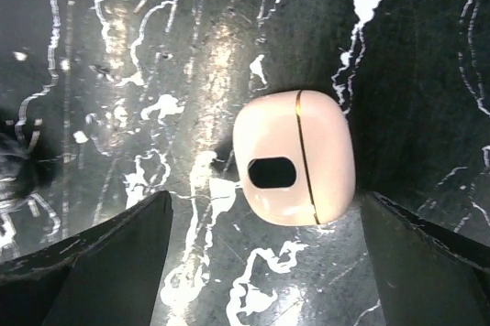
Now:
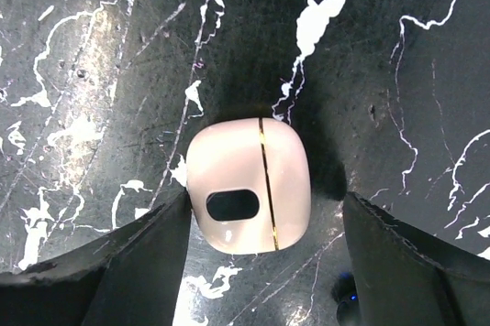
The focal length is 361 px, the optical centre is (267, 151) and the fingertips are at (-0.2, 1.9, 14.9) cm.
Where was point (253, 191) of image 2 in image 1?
[290, 159]
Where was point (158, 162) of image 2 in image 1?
[228, 134]
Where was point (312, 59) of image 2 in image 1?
[372, 26]
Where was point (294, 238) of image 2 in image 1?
[333, 211]
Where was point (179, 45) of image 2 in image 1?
[243, 22]
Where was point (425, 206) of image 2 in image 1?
out of view
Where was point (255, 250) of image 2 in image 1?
[297, 222]
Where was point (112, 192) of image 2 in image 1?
[190, 162]
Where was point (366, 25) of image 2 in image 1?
out of view
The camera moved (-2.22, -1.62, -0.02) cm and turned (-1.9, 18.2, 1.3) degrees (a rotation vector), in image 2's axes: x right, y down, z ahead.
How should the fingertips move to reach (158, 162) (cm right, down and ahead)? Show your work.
Match in image 1: (228, 134)
Lens distortion: small
Corrected for the turn = (228, 134) rotated by (1.9, -18.2, -1.3) degrees = (103, 122)
Shift in x = 103 − 158 = -55 px
Pixels from centre = 103 − 267 = -164 px
Depth = (focal length × move right − pixels from centre × move ahead) ÷ shift = (361 × (-2.22) − (-164) × (-0.02)) ÷ (-55) = (-801.42 − 3.28) ÷ (-55) = -804.7 ÷ (-55) = 14.6 cm
Right of the camera = (x − centre x) × depth ÷ focal length = (158 − 267) × 14.6 ÷ 361 = -4.4 cm
Down from the camera = (y − centre y) × depth ÷ focal length = (162 − 151) × 14.6 ÷ 361 = 0.4 cm
Offset = (right, down, depth) − fingertips = (-4.4, 0.4, 14.6) − (-0.2, 1.9, 14.9) = (-4.2, -1.5, -0.3) cm
If I closed now, would that point be between the fingertips? maybe
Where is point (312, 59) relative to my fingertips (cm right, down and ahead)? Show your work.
Match in image 1: (372, 26)
Lens distortion: small
Corrected for the turn = (372, 26) rotated by (1.9, -18.2, -1.3) degrees = (252, 16)
Shift in x = 252 − 312 = -60 px
Pixels from centre = 252 − 267 = -15 px
Depth = (focal length × move right − pixels from centre × move ahead) ÷ shift = (361 × (-2.22) − (-15) × (-0.02)) ÷ (-60) = (-801.42 − 0.3) ÷ (-60) = -801.72 ÷ (-60) = 13.4 cm
Right of the camera = (x − centre x) × depth ÷ focal length = (312 − 267) × 13.4 ÷ 361 = 1.7 cm
Down from the camera = (y − centre y) × depth ÷ focal length = (59 − 151) × 13.4 ÷ 361 = -3.4 cm
Offset = (right, down, depth) − fingertips = (1.7, -3.4, 13.4) − (-0.2, 1.9, 14.9) = (1.9, -5.3, -1.5) cm
If I closed now, would that point be between the fingertips? no
